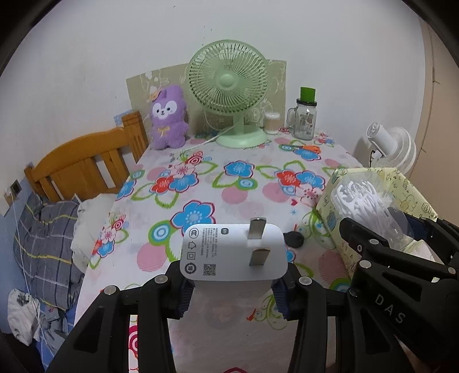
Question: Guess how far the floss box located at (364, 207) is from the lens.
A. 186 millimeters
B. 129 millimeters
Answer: B

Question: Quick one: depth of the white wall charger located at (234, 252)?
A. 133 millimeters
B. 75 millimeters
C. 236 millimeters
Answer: B

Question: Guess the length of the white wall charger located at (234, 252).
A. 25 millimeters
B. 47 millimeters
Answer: B

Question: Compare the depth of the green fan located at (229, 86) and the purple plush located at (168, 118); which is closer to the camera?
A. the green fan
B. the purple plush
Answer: A

